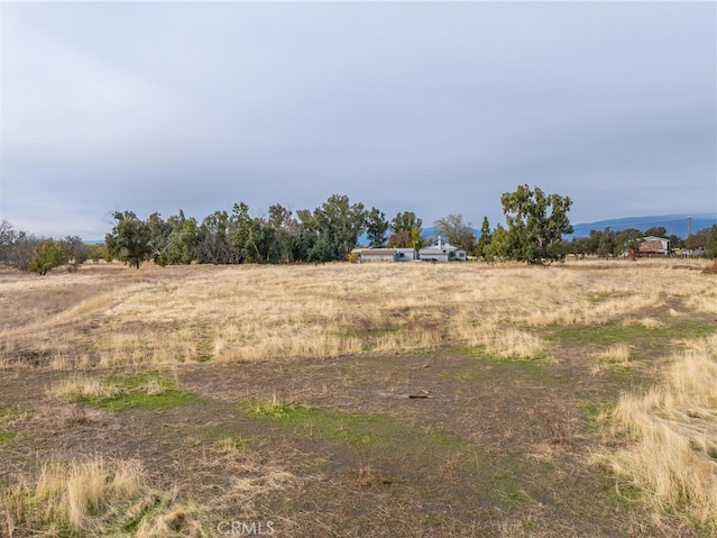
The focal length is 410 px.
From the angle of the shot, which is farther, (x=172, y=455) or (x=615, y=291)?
(x=615, y=291)

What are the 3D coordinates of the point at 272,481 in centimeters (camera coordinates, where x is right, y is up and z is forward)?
(-96, -237, 457)

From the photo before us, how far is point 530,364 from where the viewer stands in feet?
32.1

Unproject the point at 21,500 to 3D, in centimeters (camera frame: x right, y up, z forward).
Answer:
(-338, -232, 412)

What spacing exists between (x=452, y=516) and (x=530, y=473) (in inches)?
53.0

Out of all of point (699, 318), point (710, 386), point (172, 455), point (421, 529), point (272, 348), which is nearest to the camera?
point (421, 529)

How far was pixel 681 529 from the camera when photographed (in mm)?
3686

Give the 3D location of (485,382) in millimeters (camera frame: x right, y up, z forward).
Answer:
(2605, -2332, 8432)

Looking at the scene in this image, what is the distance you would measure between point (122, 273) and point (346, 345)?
48525mm

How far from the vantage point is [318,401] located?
7.38 metres

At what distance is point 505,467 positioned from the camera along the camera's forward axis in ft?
16.0

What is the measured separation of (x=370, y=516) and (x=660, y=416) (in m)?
5.01

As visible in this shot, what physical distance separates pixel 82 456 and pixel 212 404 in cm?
228

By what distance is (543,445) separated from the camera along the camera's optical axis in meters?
5.40

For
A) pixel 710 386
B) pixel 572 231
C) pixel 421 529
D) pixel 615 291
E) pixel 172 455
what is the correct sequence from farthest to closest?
pixel 572 231 > pixel 615 291 > pixel 710 386 > pixel 172 455 > pixel 421 529

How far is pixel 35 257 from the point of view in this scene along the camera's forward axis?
49.5 metres

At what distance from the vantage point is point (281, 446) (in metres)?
5.53

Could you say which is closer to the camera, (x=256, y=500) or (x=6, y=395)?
(x=256, y=500)

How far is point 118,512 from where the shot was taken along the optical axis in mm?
4011

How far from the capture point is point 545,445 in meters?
5.38

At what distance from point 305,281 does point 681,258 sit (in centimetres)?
7380

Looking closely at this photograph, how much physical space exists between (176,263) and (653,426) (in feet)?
270
